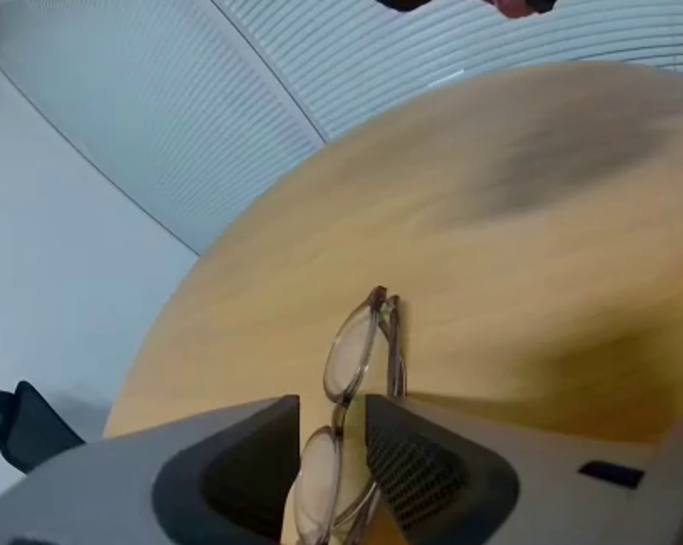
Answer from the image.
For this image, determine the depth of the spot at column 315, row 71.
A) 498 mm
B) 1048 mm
A
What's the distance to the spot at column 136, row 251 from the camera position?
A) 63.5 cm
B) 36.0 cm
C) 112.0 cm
C
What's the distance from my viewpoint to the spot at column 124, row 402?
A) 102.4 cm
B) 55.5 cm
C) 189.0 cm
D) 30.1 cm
D
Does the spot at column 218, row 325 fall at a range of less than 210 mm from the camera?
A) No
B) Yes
A
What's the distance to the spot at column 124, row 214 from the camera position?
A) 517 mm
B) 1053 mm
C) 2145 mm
B
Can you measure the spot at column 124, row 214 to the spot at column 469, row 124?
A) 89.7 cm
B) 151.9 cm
B
